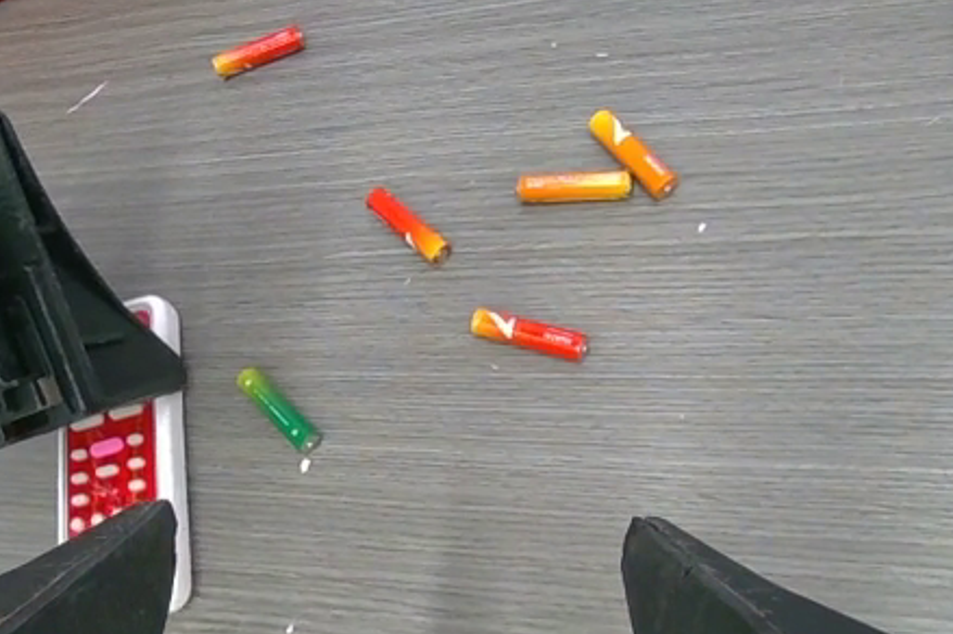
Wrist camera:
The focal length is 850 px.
**Question:** teleop check: sideways distance from claw to the green battery seen at column 261, row 389, in m?
**Answer:** left by 0.057 metres

**Question:** I'm aiming for the red-orange battery seen at column 491, row 324: left or right from here?
**Answer:** right

**Question:** Should the hand be moved left or right to match up with the remote control seen at column 120, row 454?
**Answer:** left

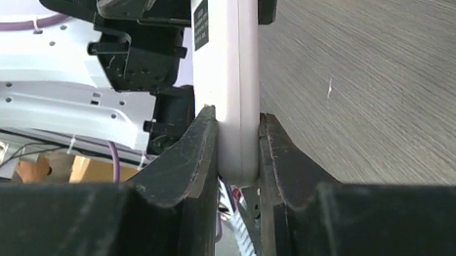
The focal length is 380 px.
**Question:** teleop check: sideways distance from claw to the black label seen at column 201, row 15, in m?
**Answer:** left by 0.015 metres

